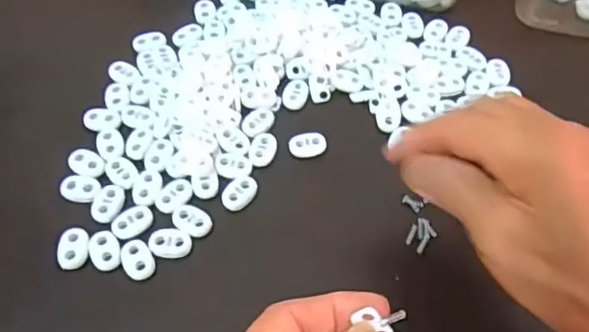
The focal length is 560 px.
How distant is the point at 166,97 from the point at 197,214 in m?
0.087

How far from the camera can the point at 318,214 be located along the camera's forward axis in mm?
335

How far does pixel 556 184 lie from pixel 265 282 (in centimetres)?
17.5

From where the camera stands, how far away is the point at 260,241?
322 millimetres

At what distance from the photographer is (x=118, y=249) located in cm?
30.2

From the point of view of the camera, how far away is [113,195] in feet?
1.044

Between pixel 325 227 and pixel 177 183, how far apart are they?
9.1cm

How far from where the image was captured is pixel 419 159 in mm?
246

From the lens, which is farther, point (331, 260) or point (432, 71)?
point (432, 71)

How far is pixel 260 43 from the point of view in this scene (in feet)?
1.221

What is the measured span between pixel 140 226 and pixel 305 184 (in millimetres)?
98

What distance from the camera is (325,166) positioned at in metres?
0.341

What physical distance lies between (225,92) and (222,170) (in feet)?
0.187

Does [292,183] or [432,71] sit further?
[432,71]

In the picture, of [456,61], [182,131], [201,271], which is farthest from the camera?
[456,61]

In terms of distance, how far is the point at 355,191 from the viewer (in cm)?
34.0

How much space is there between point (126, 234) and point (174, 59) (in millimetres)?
129

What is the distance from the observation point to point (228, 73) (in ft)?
1.199

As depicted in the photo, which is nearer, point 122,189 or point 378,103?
point 122,189

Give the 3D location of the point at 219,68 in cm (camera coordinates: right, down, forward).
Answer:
(-5.0, -6.4, 36.5)

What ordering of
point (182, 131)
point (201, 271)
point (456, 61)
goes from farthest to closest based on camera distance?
point (456, 61) → point (182, 131) → point (201, 271)

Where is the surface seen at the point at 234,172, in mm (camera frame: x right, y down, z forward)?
(-35, 4, 328)

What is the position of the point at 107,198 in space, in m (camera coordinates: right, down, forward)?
(-0.105, 0.018, 0.317)
